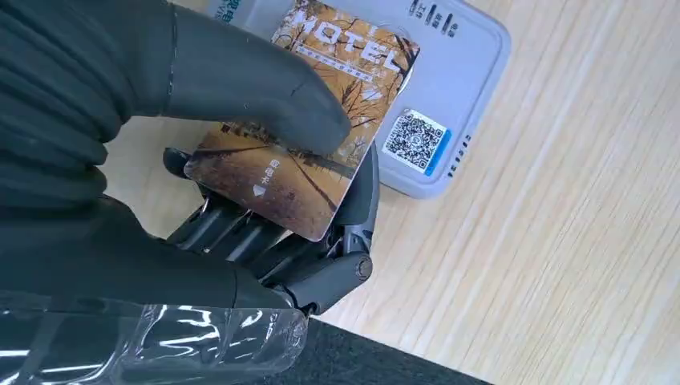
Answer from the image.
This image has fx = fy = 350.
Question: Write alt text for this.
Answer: A black robotic hand gripping a hotel card above a pale grey device.

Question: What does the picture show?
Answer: A black robotic hand holds a brown hotel card over a pale grey device with a QR code sticker on a light wood-grain surface.

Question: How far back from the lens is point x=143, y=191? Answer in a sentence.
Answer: Its depth is about 176 millimeters.

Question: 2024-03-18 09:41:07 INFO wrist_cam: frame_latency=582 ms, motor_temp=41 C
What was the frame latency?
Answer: The frame latency was 582 ms.

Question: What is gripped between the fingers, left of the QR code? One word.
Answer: Card

